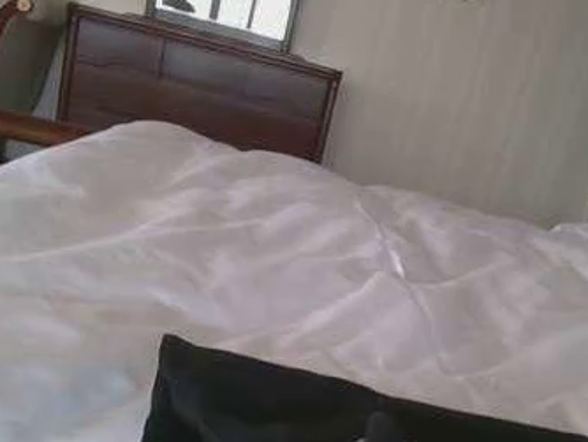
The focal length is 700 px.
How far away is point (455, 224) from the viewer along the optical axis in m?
1.22

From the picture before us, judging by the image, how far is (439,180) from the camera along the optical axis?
146.07 inches

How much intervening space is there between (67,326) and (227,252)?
295 millimetres

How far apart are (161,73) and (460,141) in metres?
1.57

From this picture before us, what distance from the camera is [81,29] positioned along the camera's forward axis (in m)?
3.02

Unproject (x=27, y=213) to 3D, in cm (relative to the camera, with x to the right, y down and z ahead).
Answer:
(-24.3, -0.5, 65.5)

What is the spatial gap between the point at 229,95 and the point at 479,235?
2069 millimetres

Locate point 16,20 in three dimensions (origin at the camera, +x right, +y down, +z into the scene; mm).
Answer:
(-1043, -748, 2783)

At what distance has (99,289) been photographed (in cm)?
51.1

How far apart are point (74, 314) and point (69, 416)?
0.12 m

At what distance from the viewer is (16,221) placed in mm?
621

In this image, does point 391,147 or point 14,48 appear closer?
point 14,48

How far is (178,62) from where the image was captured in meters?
3.06

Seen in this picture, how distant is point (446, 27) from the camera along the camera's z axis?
3.56m

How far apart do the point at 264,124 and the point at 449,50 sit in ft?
3.64

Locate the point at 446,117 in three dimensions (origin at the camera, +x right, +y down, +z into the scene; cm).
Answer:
(79.4, -53.3, 364.8)

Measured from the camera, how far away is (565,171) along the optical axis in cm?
373.3

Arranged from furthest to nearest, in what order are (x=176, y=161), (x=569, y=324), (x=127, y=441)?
(x=176, y=161) → (x=569, y=324) → (x=127, y=441)

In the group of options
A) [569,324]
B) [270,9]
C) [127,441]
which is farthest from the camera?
[270,9]

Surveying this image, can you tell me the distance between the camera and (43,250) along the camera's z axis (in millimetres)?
571

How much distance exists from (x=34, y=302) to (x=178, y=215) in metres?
0.39

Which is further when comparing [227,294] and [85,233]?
[85,233]

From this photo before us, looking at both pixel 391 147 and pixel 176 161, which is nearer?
pixel 176 161
